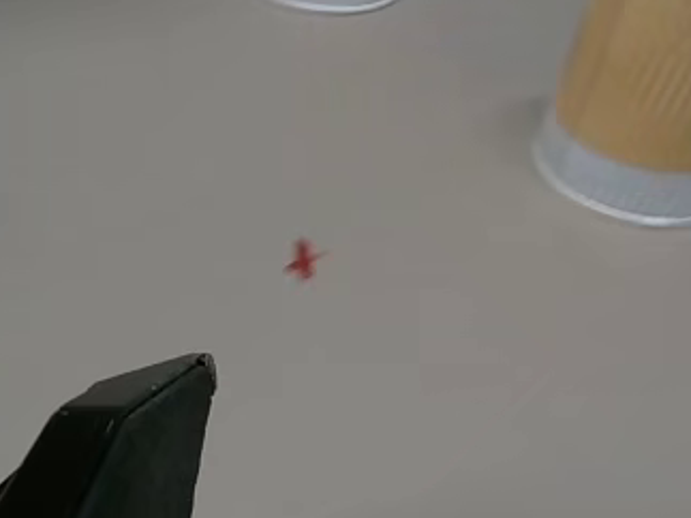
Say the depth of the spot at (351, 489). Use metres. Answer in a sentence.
The spot at (351, 489) lies at roughly 0.170 metres from the camera.
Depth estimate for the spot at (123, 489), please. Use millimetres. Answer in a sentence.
In this image, the depth of the spot at (123, 489) is roughly 73 millimetres.
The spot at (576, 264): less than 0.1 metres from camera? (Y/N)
N
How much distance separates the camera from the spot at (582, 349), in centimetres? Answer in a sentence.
Seen from the camera, the spot at (582, 349) lies at a depth of 20.4 centimetres.
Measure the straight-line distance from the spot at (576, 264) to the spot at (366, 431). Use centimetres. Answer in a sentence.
The distance of the spot at (576, 264) from the spot at (366, 431) is about 8.4 centimetres.
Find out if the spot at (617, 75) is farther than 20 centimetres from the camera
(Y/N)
Y
